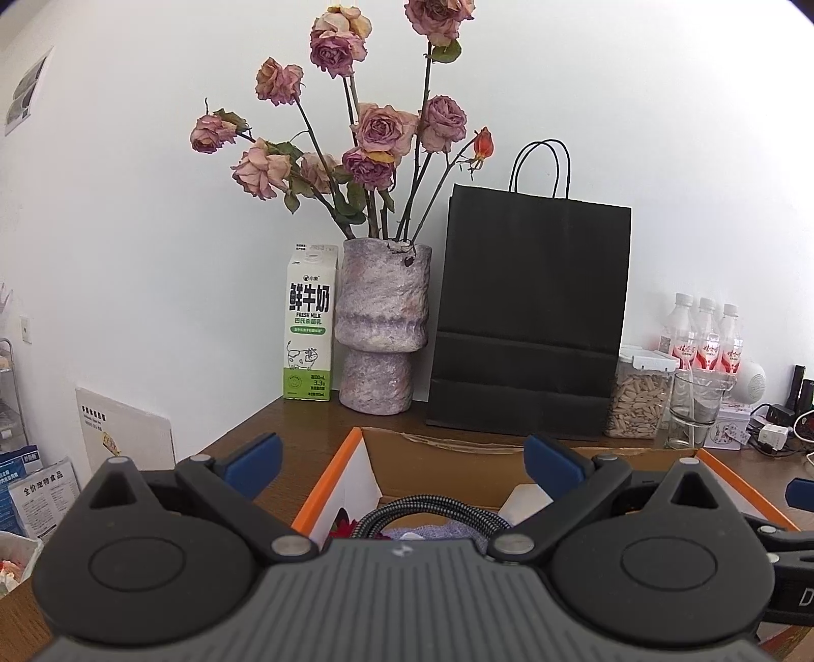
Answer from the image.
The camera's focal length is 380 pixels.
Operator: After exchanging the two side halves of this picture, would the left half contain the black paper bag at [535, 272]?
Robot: yes
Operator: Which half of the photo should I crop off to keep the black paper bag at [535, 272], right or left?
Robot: left
